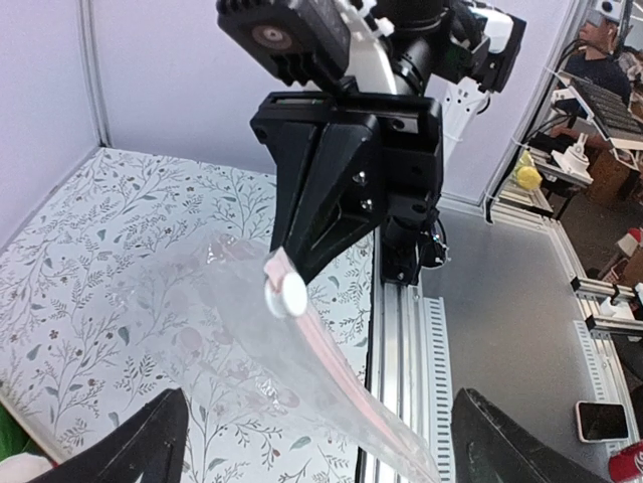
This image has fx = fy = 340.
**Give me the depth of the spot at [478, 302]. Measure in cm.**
58.4 cm

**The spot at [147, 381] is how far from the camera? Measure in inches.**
15.6 in

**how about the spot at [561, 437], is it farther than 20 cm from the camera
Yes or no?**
yes

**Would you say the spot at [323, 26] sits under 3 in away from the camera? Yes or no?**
no

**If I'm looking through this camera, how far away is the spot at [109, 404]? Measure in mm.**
360 mm

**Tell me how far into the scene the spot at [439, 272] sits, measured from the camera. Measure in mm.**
622 mm

